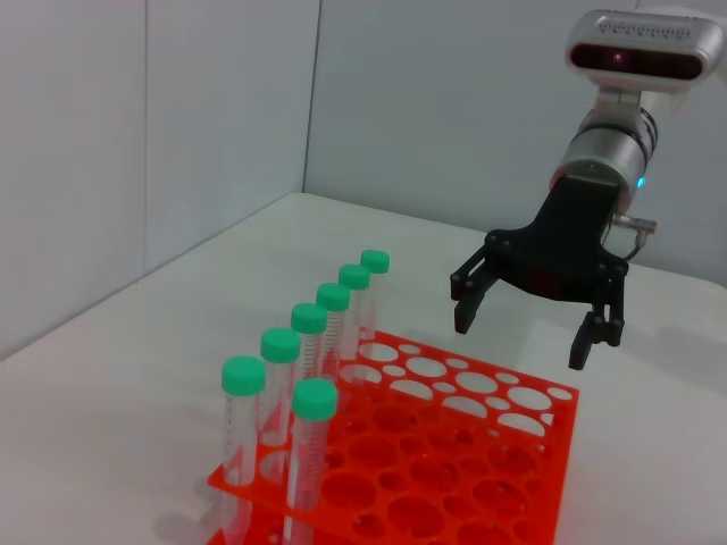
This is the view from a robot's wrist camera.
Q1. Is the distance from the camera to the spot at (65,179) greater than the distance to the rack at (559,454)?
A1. yes

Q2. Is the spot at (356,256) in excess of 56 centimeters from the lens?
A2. yes

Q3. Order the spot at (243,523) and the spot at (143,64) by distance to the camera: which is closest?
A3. the spot at (243,523)

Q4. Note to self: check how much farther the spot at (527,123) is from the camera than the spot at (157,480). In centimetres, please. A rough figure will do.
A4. 46 centimeters

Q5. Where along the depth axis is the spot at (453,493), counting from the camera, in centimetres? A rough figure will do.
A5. 37 centimeters

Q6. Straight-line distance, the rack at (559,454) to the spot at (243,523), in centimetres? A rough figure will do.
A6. 19 centimeters

